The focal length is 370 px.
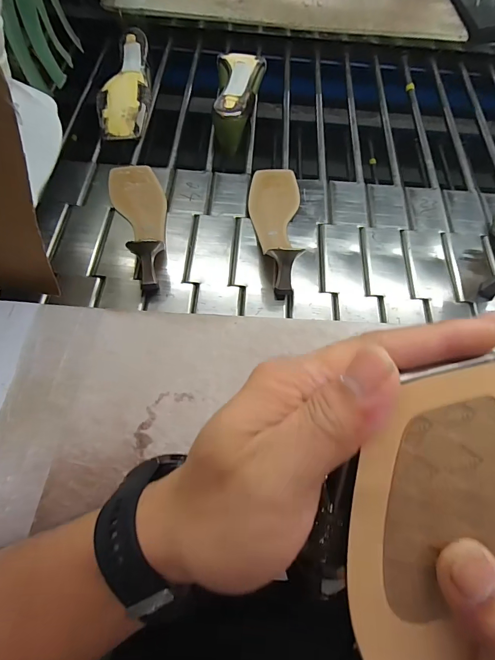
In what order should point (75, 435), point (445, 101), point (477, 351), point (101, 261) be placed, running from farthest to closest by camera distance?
point (445, 101) > point (101, 261) > point (75, 435) > point (477, 351)

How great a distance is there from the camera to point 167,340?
40.7 cm

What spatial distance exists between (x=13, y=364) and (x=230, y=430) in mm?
340

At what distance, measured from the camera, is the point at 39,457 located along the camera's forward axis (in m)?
0.34

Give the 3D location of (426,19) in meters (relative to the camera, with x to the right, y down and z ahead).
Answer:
(0.381, -0.660, 0.778)

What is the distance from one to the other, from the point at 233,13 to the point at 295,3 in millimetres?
142

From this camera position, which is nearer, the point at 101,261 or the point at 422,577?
the point at 422,577

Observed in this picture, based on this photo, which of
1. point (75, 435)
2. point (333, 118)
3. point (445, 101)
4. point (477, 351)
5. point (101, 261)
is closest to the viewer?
point (477, 351)

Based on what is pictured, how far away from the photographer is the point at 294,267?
53.1 centimetres

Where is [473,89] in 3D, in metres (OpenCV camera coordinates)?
(0.486, -0.518, 0.787)

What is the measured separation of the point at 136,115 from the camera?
0.61 m

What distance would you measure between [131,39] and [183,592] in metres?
0.88

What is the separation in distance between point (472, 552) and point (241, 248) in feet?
1.51

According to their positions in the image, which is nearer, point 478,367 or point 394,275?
point 478,367

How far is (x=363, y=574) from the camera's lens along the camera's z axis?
0.14 metres

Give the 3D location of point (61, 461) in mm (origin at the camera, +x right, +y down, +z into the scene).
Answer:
(-172, 122, 339)

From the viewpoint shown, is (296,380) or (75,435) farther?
(75,435)

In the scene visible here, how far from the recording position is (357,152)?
0.65m

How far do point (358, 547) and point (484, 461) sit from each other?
0.192ft

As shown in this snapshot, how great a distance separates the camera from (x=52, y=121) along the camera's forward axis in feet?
1.36

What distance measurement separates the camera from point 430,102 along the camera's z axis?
2.427 ft

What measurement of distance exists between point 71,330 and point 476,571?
39.4 centimetres

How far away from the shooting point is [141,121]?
2.019ft
